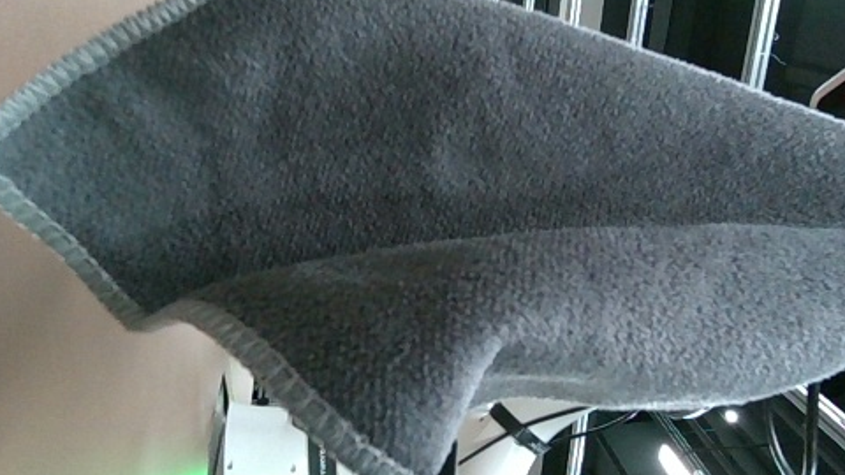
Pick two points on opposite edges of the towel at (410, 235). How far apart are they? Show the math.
Actual size ≈ 20.1 cm
Edge pixels: (14, 93), (814, 381)
Size in pixels = √((814 - 14)² + (381 - 93)²) = 850 px
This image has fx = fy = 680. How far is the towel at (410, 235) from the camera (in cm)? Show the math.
Distance from the camera = focal length · actual size / size in pixels = 680 · 20.1 / 850 = 16.1 cm
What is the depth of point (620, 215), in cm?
16.8
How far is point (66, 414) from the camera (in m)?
0.357
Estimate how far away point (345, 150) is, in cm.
15.6
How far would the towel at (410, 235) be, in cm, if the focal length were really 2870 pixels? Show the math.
Distance from the camera = focal length · actual size / size in pixels = 2870 · 20.1 / 850 = 67.9 cm
